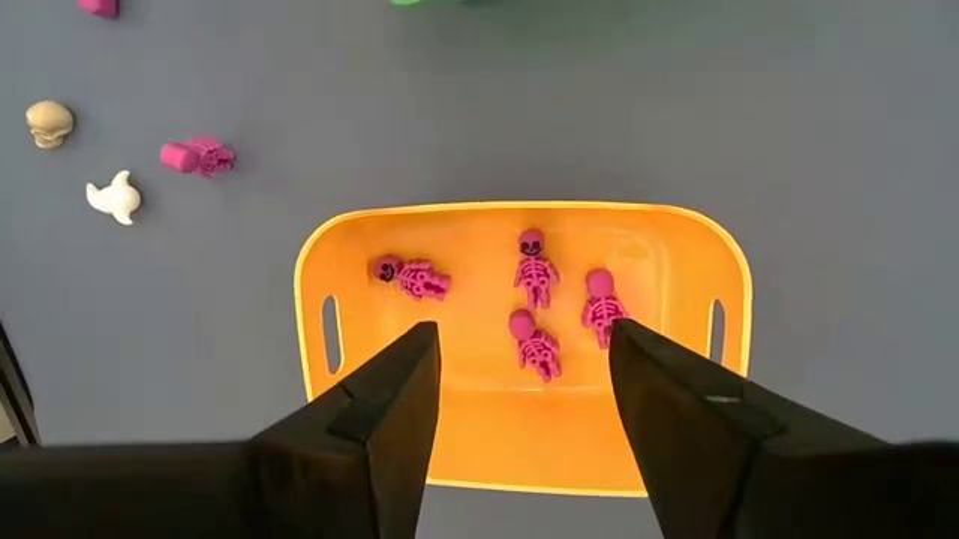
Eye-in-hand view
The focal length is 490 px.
jaw tips to the yellow tray at (495,220) forward along the gripper's pointing direction = 11 cm.
